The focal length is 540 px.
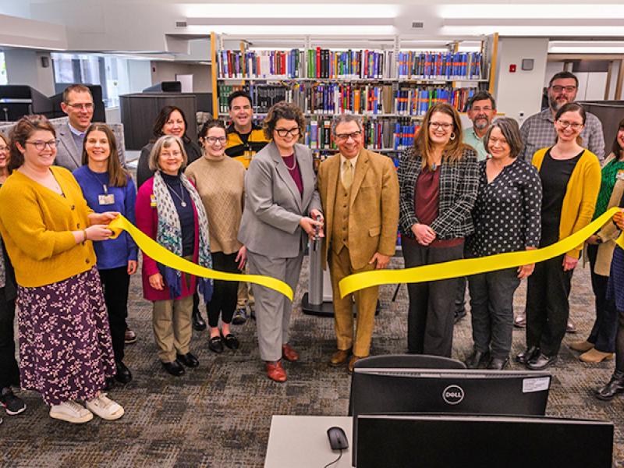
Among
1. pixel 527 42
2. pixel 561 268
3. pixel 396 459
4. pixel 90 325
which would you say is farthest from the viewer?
pixel 527 42

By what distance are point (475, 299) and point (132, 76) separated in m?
15.6

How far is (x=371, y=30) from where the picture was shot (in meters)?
9.84

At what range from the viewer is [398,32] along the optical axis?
32.0 ft

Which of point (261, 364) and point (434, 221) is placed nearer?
point (434, 221)

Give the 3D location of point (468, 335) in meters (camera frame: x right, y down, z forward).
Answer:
(1.25, 0.81, 4.31)

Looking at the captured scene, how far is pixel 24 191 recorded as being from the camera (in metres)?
2.59

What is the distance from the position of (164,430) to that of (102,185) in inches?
58.0

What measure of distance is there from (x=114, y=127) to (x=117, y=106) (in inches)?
326

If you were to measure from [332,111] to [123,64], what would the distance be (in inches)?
499

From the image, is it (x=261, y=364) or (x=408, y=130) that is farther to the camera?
(x=408, y=130)

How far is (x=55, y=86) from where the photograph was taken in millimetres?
12750

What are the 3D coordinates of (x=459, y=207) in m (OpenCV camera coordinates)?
(0.87, -0.15, 3.18)

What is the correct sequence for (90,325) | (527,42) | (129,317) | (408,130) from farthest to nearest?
(527,42)
(408,130)
(129,317)
(90,325)

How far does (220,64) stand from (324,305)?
117 inches

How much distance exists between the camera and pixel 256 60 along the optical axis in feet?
19.2

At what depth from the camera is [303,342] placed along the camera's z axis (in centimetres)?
418

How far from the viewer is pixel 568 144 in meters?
3.36

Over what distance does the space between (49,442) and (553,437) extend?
2764mm

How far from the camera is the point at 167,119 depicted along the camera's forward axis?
3818 mm

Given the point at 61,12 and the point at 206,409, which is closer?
the point at 206,409

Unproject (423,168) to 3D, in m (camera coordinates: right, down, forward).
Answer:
(0.67, -0.40, 3.24)

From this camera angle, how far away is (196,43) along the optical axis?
45.2 feet
